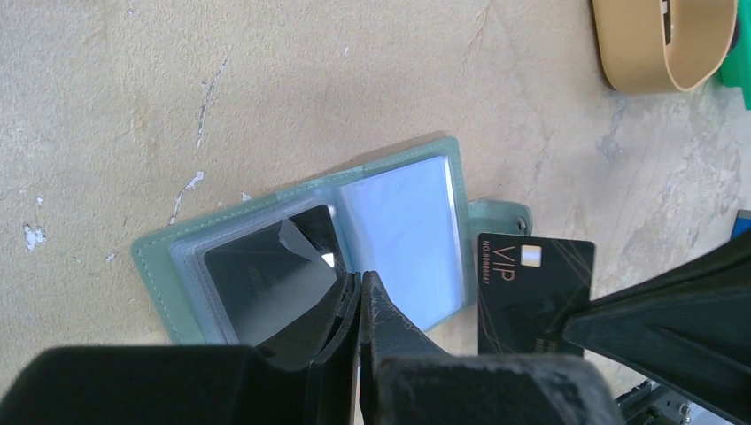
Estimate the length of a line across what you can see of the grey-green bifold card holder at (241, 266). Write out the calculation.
Real size ≈ 18.3 cm
Opposite edges: (163, 320), (522, 205)
Apparent size = √((522 − 163)² + (320 − 205)²) = 377 px
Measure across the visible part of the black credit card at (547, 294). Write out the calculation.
Real size ≈ 5.2 cm
Opposite edges: (479, 293), (589, 295)
Apparent size = √((589 − 479)² + (295 − 293)²) = 110 px
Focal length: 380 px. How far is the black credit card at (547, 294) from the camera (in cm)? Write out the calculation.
Depth = focal length × real size / apparent size = 380 × 5.2 / 110 = 18.0 cm
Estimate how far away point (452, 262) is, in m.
0.217
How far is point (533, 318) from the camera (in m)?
0.194
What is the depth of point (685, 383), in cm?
16.2
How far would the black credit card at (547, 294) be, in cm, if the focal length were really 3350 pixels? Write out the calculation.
Depth = focal length × real size / apparent size = 3350 × 5.2 / 110 = 158.4 cm
